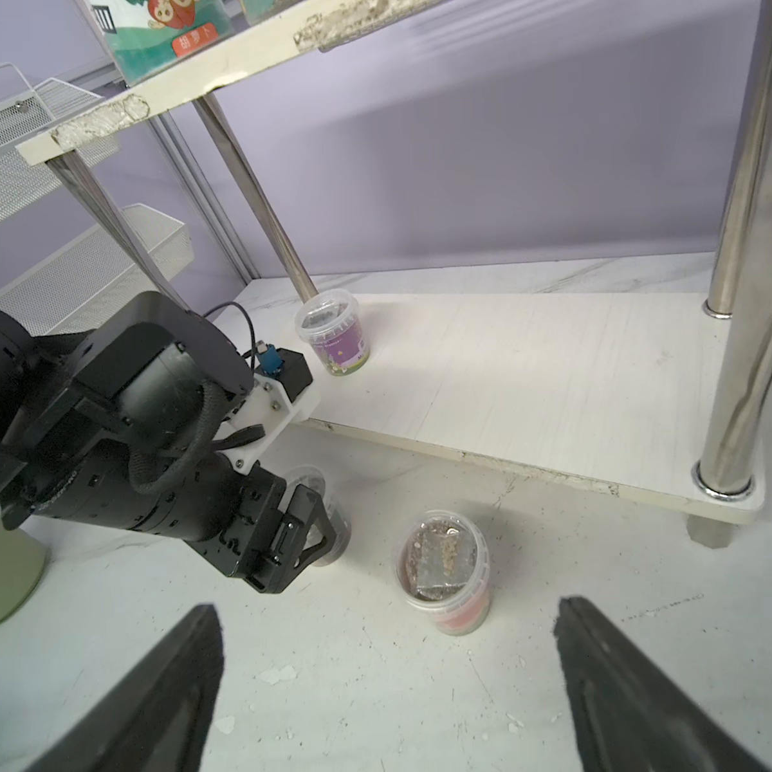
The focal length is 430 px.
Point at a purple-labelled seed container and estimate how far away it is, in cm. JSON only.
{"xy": [332, 330], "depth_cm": 42.8}
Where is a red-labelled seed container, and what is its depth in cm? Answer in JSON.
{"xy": [444, 569], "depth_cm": 29.4}
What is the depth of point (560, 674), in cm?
28.4
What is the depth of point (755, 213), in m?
0.173
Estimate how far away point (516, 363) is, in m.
0.397
